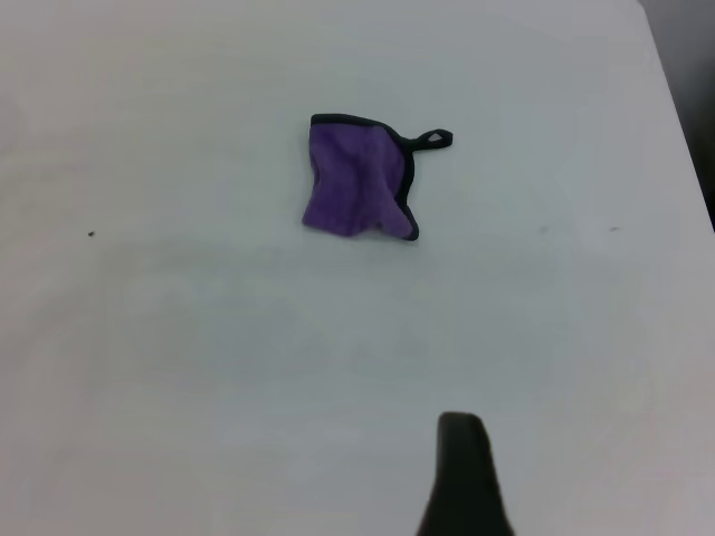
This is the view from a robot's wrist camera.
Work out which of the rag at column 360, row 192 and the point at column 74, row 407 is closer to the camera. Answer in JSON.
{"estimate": "point at column 74, row 407"}
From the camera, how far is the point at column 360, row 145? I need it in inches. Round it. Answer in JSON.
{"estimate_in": 23}
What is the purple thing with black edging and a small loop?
A small cloth
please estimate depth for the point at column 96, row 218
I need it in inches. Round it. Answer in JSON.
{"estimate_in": 22}
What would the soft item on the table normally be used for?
It looks like a small cloth, which is normally used for wiping or cleaning things.
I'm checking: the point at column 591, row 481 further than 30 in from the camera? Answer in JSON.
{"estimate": false}
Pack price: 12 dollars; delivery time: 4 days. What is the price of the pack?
12 dollars
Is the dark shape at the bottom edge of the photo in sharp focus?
No, it looks blurry compared with the item lying on the table.
